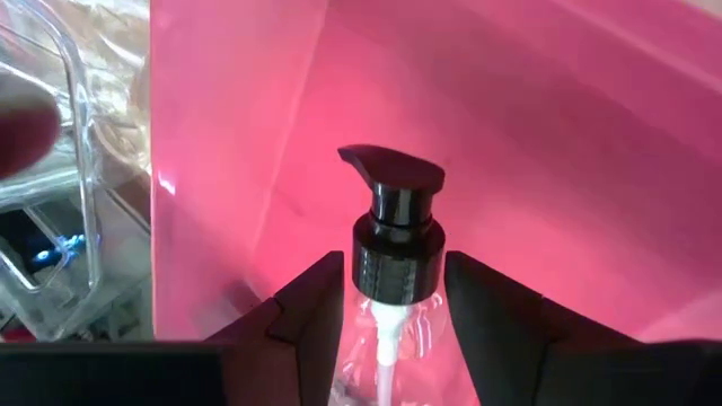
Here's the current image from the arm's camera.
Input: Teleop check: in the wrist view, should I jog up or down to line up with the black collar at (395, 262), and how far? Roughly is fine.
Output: Jog 9 millimetres up.
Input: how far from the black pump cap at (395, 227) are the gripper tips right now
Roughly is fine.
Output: The fingertips are 19 millimetres from the black pump cap at (395, 227).
